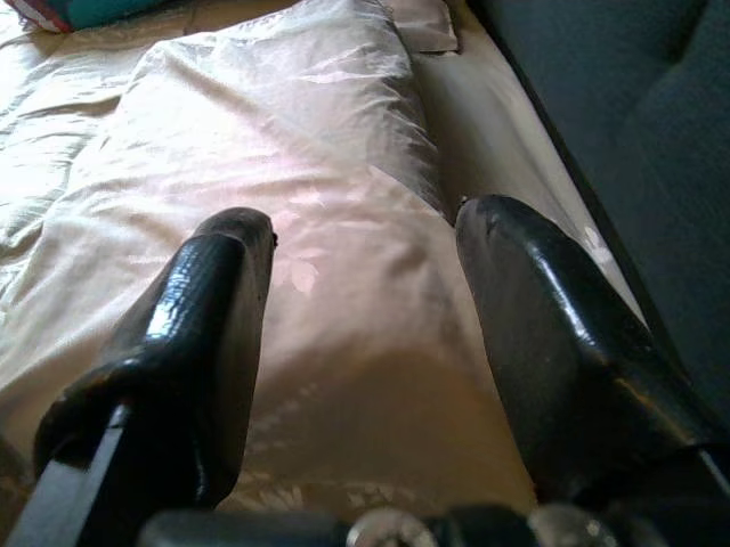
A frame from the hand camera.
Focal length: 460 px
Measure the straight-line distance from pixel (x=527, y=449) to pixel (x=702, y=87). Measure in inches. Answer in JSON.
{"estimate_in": 13.1}
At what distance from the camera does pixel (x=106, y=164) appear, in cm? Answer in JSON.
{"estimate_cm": 45.9}
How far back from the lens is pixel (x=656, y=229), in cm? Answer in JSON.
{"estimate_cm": 37.3}
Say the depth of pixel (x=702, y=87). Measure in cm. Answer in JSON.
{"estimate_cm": 30.3}
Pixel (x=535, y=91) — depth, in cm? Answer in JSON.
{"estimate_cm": 58.7}
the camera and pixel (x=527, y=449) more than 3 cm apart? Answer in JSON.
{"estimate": true}
